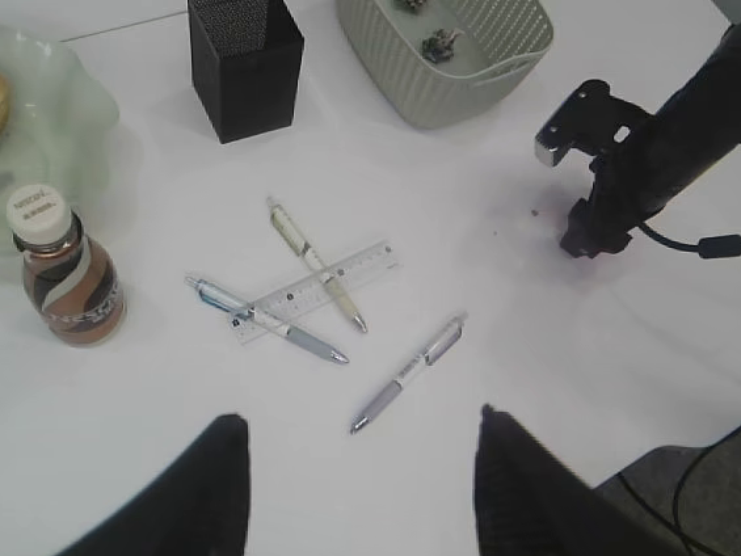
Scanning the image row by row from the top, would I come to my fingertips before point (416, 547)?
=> Yes.
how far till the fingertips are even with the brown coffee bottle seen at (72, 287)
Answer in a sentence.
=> To be level with the brown coffee bottle seen at (72, 287), the gripper must still advance 11.1 inches.
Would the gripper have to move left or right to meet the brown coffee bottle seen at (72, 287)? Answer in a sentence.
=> The brown coffee bottle seen at (72, 287) is positioned to the gripper's left.
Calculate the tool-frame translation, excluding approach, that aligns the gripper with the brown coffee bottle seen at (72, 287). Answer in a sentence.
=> Aligning the claw with the brown coffee bottle seen at (72, 287) in the gripper's own frame takes 7.2 inches to the left and 2.9 inches down.
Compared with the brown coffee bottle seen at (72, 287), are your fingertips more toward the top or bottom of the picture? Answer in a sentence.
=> The fingertips are closer to the bottom edge than the brown coffee bottle seen at (72, 287).
